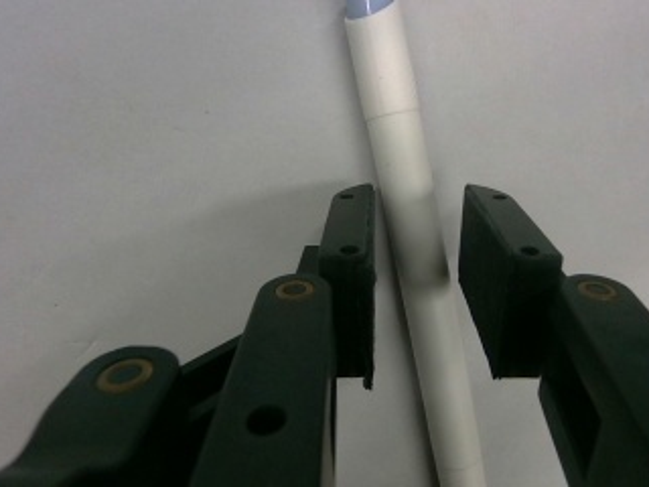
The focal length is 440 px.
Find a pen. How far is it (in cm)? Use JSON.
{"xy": [410, 203], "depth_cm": 9.6}
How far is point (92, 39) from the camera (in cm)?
9.1
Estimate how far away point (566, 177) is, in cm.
12.4
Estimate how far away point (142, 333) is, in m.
0.103
